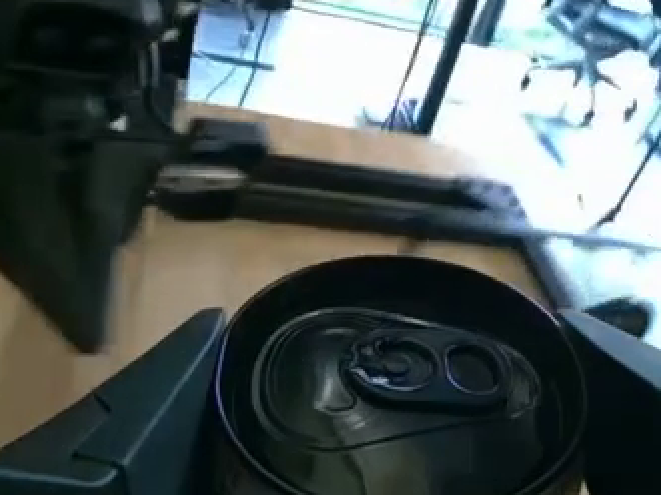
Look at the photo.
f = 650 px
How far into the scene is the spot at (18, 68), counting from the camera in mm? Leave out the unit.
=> 235
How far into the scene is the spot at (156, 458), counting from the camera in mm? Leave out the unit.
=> 65
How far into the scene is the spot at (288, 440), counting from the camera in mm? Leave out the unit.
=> 88
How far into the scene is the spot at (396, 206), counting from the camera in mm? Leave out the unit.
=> 549
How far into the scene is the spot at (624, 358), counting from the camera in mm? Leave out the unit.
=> 83
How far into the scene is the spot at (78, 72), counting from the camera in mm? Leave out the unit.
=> 246
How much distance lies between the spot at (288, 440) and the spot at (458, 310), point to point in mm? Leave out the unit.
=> 40
